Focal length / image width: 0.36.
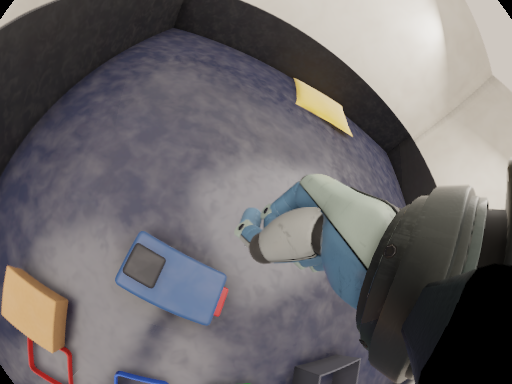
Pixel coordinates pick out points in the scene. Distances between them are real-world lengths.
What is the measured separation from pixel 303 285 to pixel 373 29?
210.7cm

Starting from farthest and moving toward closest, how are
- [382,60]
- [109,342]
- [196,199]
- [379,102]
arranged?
[382,60] → [379,102] → [196,199] → [109,342]

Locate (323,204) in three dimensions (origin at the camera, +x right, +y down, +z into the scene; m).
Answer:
(0.030, 0.006, 0.079)

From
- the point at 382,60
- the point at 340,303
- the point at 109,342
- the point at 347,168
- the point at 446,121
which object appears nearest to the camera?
the point at 109,342

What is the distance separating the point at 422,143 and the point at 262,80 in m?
2.601

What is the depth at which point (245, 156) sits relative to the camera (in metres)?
0.453

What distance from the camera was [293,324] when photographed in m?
0.310

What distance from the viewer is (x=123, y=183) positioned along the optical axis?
0.281 meters

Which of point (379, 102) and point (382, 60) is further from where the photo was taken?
point (382, 60)

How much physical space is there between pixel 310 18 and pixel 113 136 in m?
1.817

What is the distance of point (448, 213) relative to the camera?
0.025 metres

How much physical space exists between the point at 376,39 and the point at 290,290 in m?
2.138

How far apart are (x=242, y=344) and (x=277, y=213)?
0.284m

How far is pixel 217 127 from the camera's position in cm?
45.4

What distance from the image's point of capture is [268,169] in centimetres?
47.1

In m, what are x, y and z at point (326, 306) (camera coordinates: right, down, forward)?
(0.168, 0.274, 0.364)

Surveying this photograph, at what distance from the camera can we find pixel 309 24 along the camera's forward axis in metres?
1.150

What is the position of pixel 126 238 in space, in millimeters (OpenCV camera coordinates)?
(-212, 76, 247)

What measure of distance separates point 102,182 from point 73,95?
1.029 feet

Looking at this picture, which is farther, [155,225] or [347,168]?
[347,168]

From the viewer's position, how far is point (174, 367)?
18.1cm

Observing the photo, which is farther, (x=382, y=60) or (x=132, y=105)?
(x=382, y=60)

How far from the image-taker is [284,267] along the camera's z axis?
0.365m
